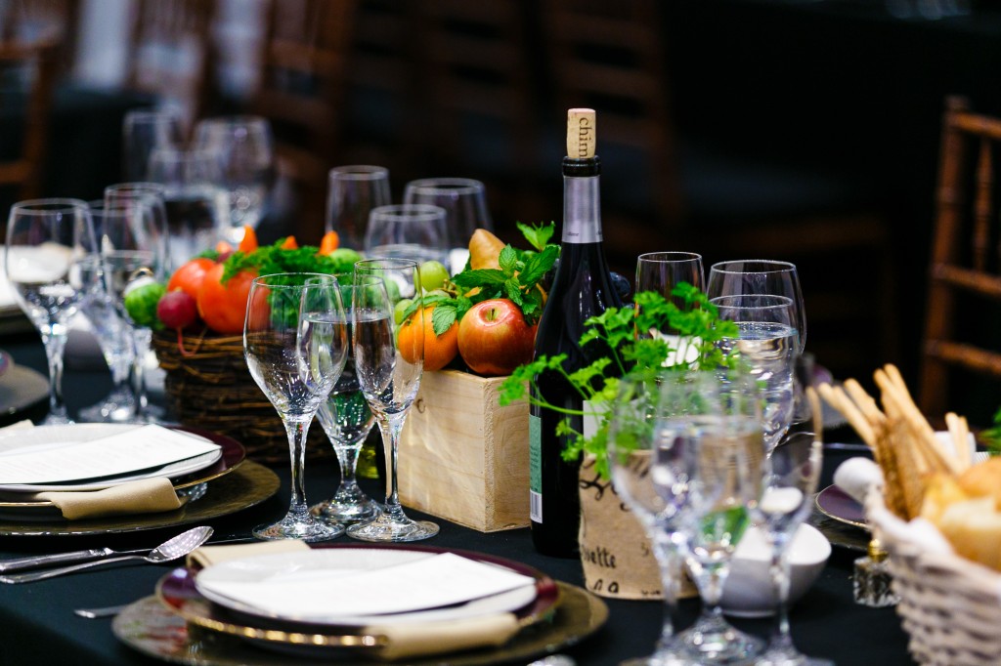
Quick one: depth of the spot at <566, 380>?
A. 1.6 metres
B. 2.2 metres
-> A
Quick one: depth of the green herb sprig @ <628, 358>?
A. 1.5 metres
B. 1.0 metres
-> A
Quick one: depth of the white dinner plate @ <347, 566>?
A. 0.8 metres
B. 2.9 metres
C. 1.5 metres
D. 0.4 metres
-> C
Quick one: depth of the wine bottle @ <565, 337>?
A. 1.6 metres
B. 3.3 metres
-> A
Quick one: depth of the spot at <87, 552>?
A. 2.6 metres
B. 1.6 metres
C. 1.0 metres
-> B
